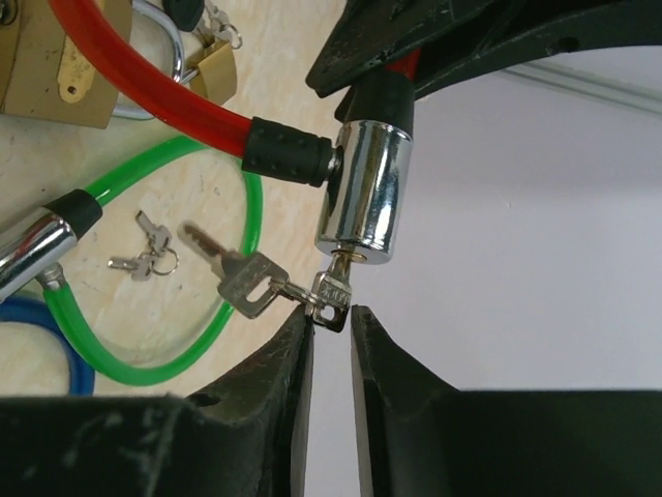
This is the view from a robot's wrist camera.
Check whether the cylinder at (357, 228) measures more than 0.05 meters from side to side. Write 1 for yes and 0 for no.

0

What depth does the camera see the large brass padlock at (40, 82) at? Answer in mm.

167 millimeters

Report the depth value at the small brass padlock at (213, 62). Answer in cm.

26.7 centimeters

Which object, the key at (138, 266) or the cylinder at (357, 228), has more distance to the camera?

the key

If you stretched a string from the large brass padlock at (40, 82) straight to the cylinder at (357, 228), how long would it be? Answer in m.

0.137 meters

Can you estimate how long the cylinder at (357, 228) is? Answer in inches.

1.6 inches

